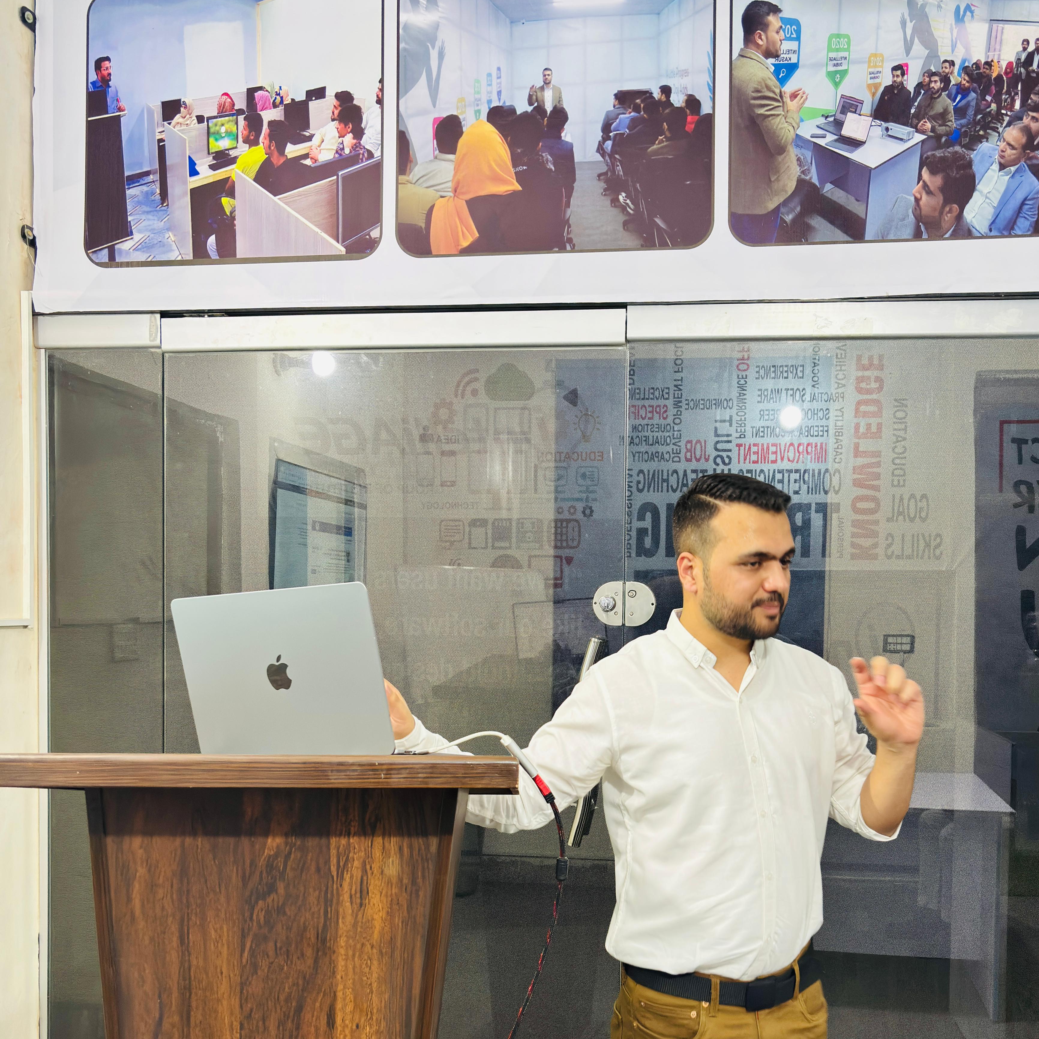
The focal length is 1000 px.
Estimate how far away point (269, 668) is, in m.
1.36
